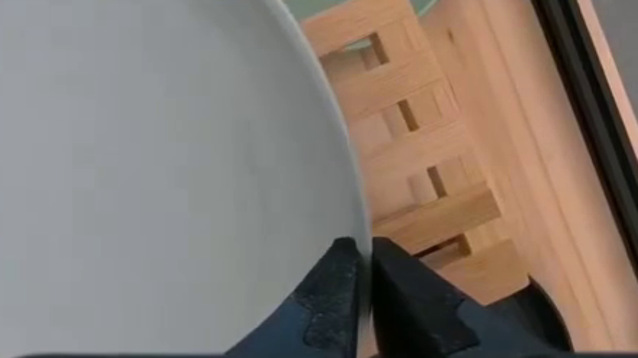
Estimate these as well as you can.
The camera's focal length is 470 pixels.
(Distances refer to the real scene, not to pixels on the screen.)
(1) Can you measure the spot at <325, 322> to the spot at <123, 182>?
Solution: roughly 9.9 cm
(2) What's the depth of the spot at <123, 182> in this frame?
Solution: roughly 14.2 cm
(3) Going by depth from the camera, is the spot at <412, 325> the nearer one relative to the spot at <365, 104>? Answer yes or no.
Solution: yes
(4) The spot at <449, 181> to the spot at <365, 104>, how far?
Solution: roughly 4.2 cm
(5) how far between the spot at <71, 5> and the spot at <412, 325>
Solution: roughly 11.6 cm
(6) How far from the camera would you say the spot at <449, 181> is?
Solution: roughly 17.6 cm
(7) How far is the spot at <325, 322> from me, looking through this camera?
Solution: roughly 6.6 cm
